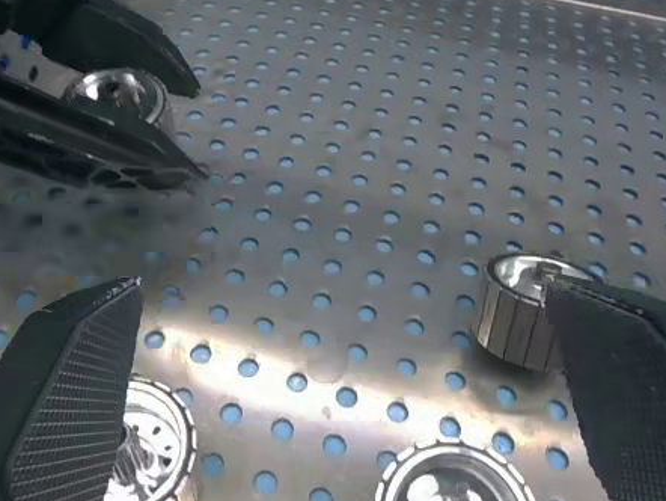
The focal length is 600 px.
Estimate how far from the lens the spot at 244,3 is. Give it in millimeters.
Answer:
328 mm
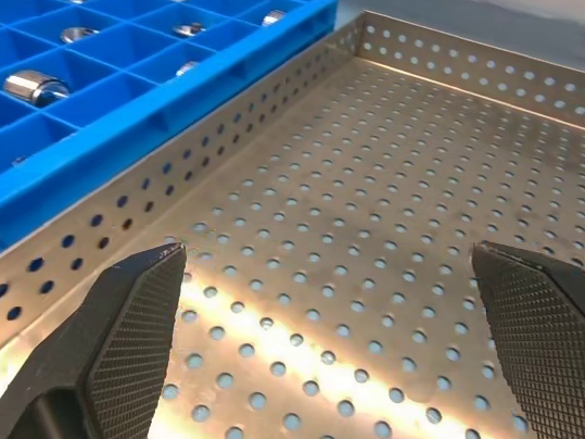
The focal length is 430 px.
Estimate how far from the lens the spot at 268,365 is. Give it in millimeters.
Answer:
186 mm
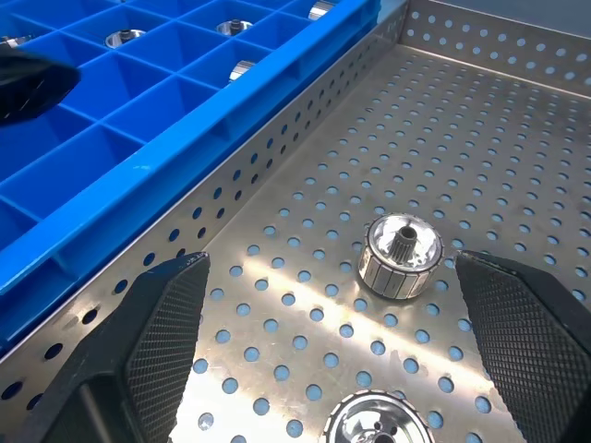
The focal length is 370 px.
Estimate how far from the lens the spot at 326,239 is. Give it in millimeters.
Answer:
207 mm
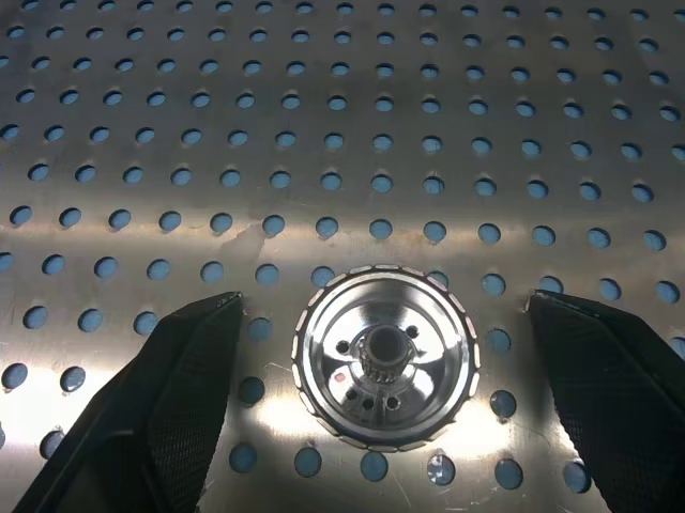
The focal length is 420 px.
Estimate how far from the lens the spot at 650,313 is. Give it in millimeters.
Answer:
108 mm
